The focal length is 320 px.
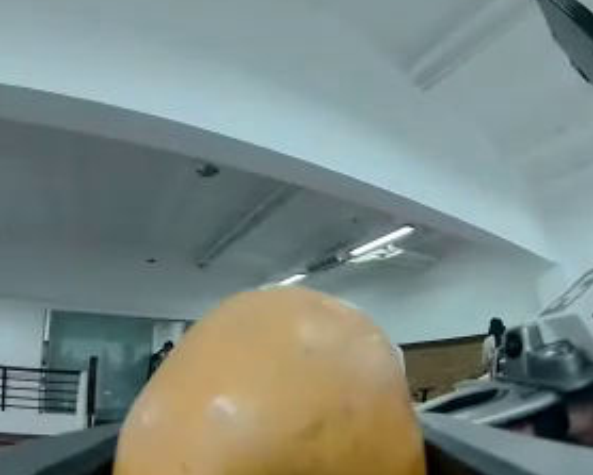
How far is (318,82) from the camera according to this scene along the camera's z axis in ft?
6.097

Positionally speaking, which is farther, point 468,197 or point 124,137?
point 468,197

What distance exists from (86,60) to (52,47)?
0.531ft

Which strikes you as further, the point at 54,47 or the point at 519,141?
the point at 519,141

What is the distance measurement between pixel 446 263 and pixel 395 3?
161.81 inches

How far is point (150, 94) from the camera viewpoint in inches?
46.33

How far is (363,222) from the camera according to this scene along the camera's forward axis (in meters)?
4.981

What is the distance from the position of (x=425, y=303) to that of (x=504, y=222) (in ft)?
9.468

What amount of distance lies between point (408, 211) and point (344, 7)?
5.331 feet

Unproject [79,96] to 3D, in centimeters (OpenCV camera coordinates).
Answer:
(-79.2, -53.9, 100.1)

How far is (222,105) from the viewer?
4.490ft

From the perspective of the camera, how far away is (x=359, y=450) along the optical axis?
0.066 meters

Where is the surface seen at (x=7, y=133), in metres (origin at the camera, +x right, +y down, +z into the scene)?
(-3.016, -1.168, 2.586)

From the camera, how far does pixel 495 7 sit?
1901 millimetres

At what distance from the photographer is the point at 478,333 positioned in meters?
4.437

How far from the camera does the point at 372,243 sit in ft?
15.224

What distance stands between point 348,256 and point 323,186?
335.1 cm

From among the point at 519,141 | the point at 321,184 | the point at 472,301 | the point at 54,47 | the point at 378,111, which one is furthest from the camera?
the point at 472,301

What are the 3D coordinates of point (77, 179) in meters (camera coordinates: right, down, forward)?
(-2.734, -0.766, 3.519)

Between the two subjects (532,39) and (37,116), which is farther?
(532,39)

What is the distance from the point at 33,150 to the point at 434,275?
19.749ft

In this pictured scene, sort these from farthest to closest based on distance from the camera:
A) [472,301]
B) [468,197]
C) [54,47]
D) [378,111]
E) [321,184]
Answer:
[472,301], [468,197], [378,111], [321,184], [54,47]

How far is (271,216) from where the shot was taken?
4633 millimetres
